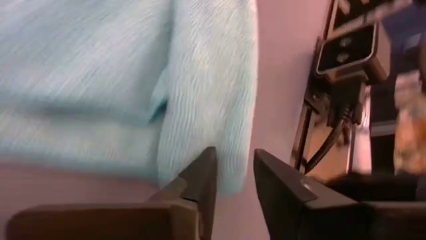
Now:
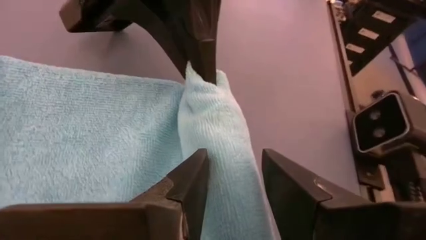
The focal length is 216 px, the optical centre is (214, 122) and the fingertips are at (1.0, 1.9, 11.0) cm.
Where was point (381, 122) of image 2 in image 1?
[348, 48]
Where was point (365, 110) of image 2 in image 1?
[339, 37]
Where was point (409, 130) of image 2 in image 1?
[370, 56]
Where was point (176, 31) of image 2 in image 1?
out of view
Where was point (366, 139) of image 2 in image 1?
[327, 60]
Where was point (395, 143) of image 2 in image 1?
[352, 69]
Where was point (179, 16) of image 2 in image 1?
out of view
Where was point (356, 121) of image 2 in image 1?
[325, 45]
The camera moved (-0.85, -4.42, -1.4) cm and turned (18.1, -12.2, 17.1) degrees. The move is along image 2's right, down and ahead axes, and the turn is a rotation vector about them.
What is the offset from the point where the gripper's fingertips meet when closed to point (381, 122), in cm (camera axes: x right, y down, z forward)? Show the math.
In image 1: (348, 48)
Lens distortion: small
With the camera's turn undone = (348, 48) rotated by (-18.1, 12.2, -17.1) degrees = (384, 68)
Disparity in y = 68 − 122 = -54 px
Pixels from centre = 68 − 122 = -54 px
Depth = (focal length × move down − pixels from centre × move ahead) ÷ disparity = (216 × (-4.42) − (-54) × (-1.4)) ÷ (-54) = (-954.72 − 75.6) ÷ (-54) = -1030.32 ÷ (-54) = 19.1 cm
Right of the camera = (x − centre x) × depth ÷ focal length = (381 − 214) × 19.1 ÷ 216 = 14.8 cm
Down from the camera = (y − centre y) × depth ÷ focal length = (122 − 122) × 19.1 ÷ 216 = 0.0 cm
Offset = (right, down, depth) − fingertips = (14.8, 0.0, 19.1) − (1.0, 1.9, 11.0) = (13.8, -1.9, 8.1) cm
Between the fingers? no
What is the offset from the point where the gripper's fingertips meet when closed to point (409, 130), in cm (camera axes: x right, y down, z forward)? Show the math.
In image 1: (370, 56)
Lens distortion: small
With the camera's turn undone = (370, 56) rotated by (-18.1, 12.2, -17.1) degrees = (414, 66)
Disparity in y = 66 − 130 = -64 px
Pixels from centre = 66 − 122 = -56 px
Depth = (focal length × move down − pixels from centre × move ahead) ÷ disparity = (216 × (-4.42) − (-56) × (-1.4)) ÷ (-64) = (-954.72 − 78.4) ÷ (-64) = -1033.12 ÷ (-64) = 16.1 cm
Right of the camera ≈ 14.7 cm
Down from the camera ≈ 0.6 cm
Offset = (right, down, depth) − fingertips = (14.7, 0.6, 16.1) − (1.0, 1.9, 11.0) = (13.7, -1.3, 5.1) cm
Between the fingers? no
